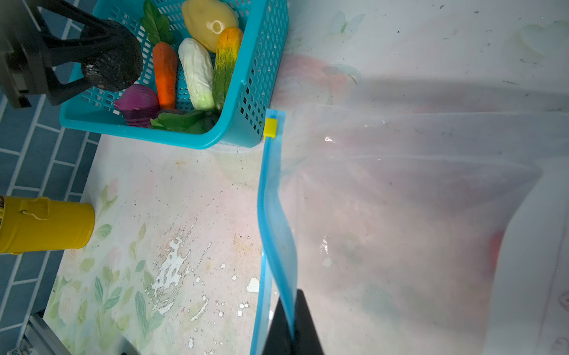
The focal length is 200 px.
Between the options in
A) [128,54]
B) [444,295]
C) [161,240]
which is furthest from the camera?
[161,240]

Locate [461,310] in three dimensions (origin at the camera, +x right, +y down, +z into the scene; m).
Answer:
(0.153, 0.103, 0.177)

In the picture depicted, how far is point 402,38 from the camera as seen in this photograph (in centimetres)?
23.7

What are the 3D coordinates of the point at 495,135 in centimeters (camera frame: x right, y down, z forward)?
(19.4, -4.5, 18.9)

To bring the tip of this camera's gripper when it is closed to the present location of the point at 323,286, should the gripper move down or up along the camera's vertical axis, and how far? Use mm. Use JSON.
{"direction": "down", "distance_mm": 54}

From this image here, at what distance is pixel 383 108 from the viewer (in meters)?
0.232

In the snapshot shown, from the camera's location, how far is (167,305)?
0.997 feet

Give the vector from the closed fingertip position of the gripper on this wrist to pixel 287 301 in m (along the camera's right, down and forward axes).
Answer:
(0.000, -0.005, -0.011)

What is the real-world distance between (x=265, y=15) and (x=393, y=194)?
0.210m

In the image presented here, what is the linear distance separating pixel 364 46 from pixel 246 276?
0.315 meters

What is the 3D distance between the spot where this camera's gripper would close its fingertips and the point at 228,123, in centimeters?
14.3

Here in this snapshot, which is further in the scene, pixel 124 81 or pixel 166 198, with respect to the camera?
pixel 166 198

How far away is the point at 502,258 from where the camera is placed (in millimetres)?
173

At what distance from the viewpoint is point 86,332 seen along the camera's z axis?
0.366 meters

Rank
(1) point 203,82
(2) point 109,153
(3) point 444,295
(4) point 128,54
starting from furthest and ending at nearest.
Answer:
(2) point 109,153 → (1) point 203,82 → (4) point 128,54 → (3) point 444,295

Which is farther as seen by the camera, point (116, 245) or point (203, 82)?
point (116, 245)

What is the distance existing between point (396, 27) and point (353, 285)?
288 millimetres

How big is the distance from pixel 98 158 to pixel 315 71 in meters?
0.509

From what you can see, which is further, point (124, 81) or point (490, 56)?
point (124, 81)

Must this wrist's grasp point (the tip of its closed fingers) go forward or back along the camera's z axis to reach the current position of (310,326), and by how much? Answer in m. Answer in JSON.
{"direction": "back", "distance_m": 0.022}

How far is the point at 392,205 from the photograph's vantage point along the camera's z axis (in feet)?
0.694

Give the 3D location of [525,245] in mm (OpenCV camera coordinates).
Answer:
(199, 46, 168)

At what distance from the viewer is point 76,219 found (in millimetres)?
390

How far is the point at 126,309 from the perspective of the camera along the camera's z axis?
33.6 cm

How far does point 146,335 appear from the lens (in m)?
0.310

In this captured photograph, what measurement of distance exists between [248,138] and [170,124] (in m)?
0.101

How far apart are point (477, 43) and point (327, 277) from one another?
0.281 metres
